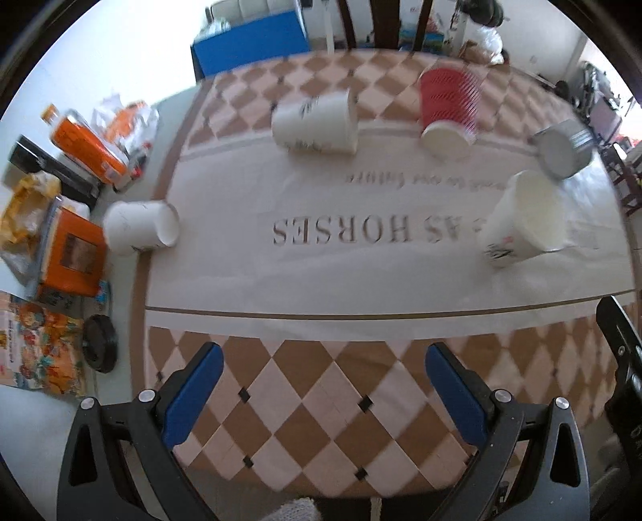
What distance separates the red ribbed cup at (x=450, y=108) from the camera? 8.1 in
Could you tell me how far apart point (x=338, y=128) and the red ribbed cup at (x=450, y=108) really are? 5.3 in
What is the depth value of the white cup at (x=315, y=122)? 8.9 in
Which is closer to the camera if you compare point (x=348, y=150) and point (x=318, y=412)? point (x=318, y=412)
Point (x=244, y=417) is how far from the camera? 8.7 in
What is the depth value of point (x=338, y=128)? 8.7 in
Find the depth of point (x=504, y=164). 9.9 in
